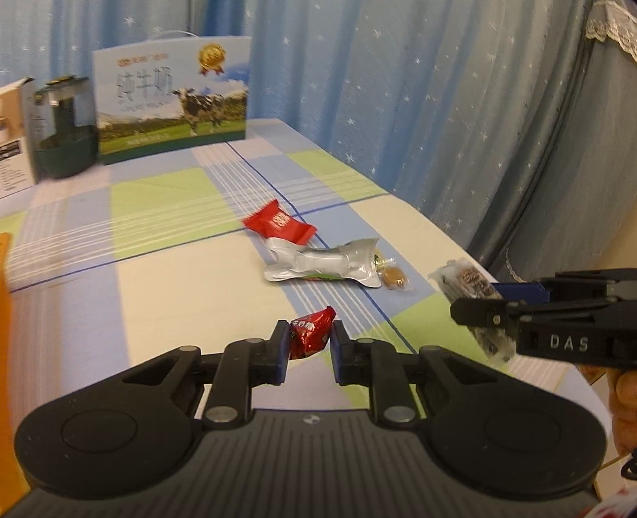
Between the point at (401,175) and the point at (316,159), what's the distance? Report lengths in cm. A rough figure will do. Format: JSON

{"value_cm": 61}

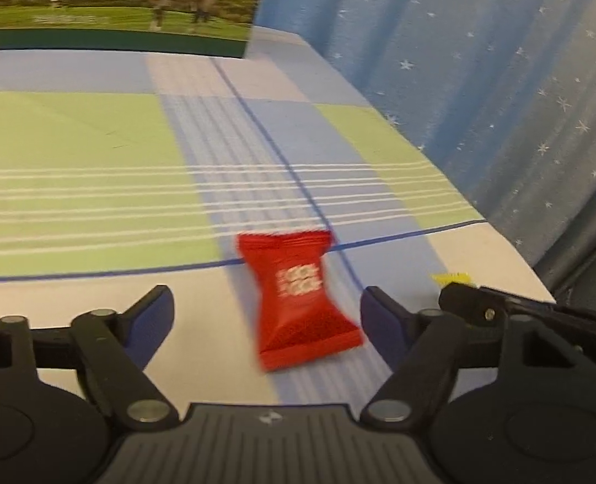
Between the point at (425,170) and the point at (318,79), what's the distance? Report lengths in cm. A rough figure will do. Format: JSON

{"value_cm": 17}

